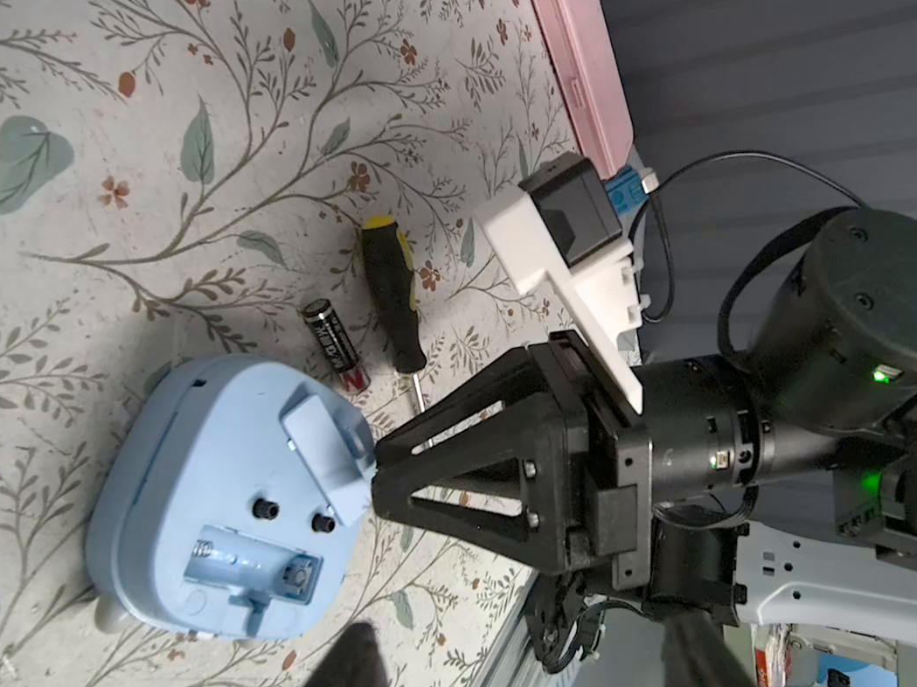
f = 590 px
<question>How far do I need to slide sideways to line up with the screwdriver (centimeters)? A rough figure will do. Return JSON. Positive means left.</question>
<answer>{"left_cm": 6}</answer>
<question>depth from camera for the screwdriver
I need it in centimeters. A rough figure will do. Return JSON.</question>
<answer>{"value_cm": 31}</answer>
